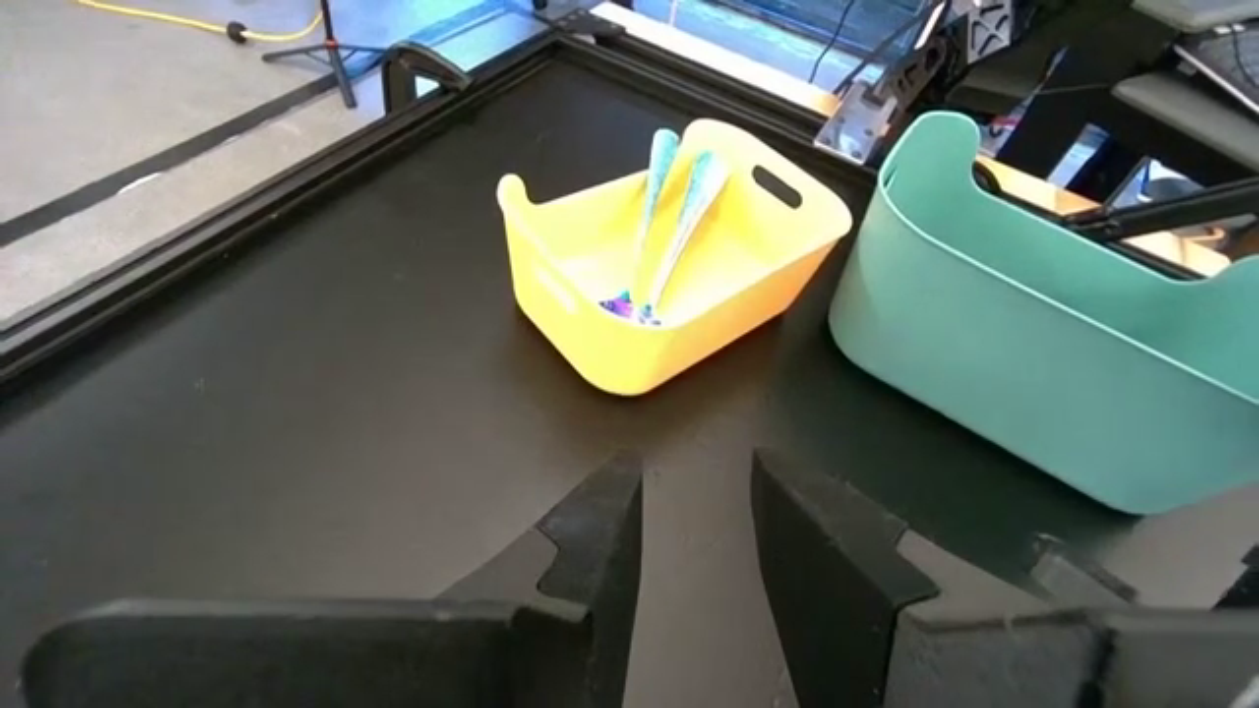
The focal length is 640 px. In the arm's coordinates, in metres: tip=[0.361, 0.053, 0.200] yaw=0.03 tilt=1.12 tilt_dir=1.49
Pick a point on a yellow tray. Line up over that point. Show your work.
Yellow tray: at (659, 266)
Where the gripper would land: below the image
Error right in the image ≈ 0.044 m
Error up in the image ≈ 0.283 m
Image right, in the arm's axes = (cos(yaw), sin(yaw)) = (cos(0.03), sin(0.03)) = (1.000, 0.030)
Image up, in the arm's axes = (-sin(yaw), cos(yaw)) = (-0.030, 1.000)
Move = error right × image right + error up × image up = 0.044 × (1.000, 0.030) + 0.283 × (-0.030, 1.000) = (0.036, 0.284) m
New position = tip + move = (0.361, 0.053) + (0.036, 0.284) = (0.397, 0.337) m
Length of the move = √(0.036² + 0.284²) = 0.286 m
Lined up already (within 0.02 m)? 0.286 ≥ 0.02, so no
